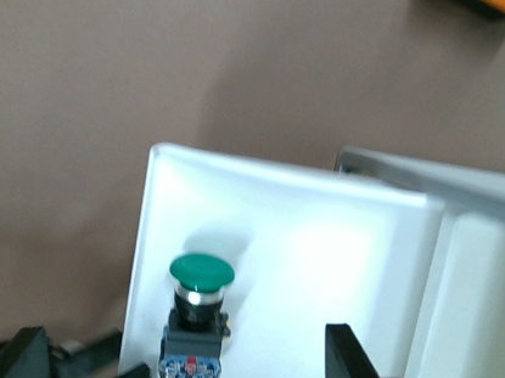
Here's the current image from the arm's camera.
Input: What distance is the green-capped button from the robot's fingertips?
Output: Approximately 107 mm.
